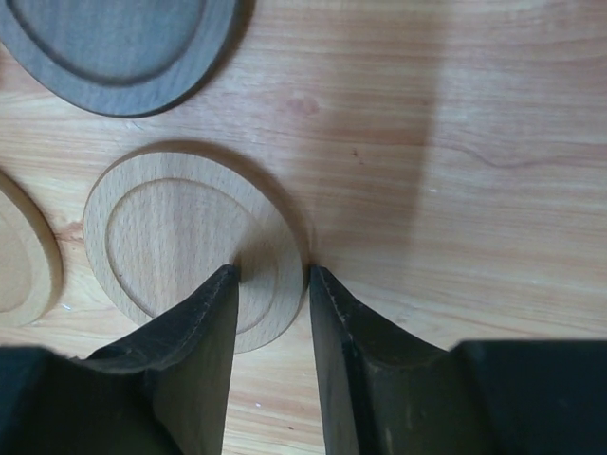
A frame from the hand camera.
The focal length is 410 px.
How far back from the lens is the surface at [336, 58]? Answer in metres. No need to be exact. Just the number. 0.12
Could you estimate how far the surface at [91, 72] is from the camera? Answer in metres. No need to be exact. Just the number. 0.12
Need depth of the surface at [13, 230] from the camera. Answer in metres. No need to be exact. Just the number. 0.16
